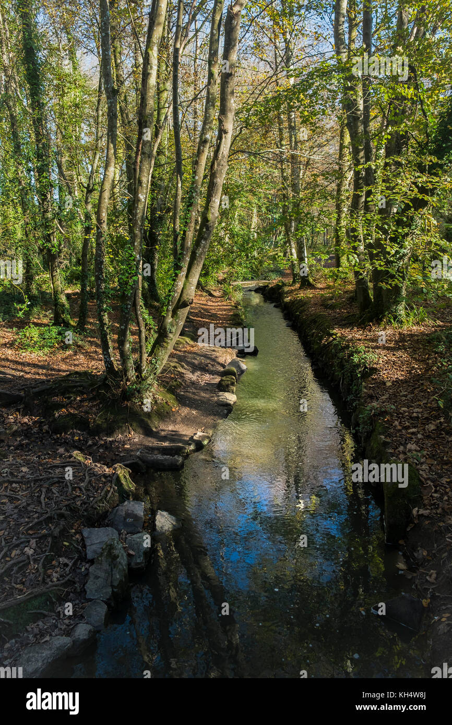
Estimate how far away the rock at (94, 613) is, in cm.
465.2
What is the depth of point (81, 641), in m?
4.387
